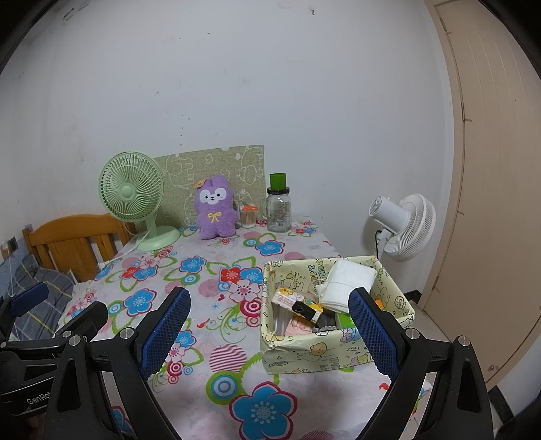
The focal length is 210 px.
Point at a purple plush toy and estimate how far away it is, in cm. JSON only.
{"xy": [216, 216], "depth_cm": 65.4}
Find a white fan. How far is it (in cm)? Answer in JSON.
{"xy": [408, 222], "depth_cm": 67.6}
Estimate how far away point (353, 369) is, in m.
0.237
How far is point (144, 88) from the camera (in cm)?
54.7
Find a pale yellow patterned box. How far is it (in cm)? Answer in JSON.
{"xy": [337, 349], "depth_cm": 20.7}
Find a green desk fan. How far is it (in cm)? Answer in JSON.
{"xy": [130, 179], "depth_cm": 48.3}
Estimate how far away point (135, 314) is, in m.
0.347
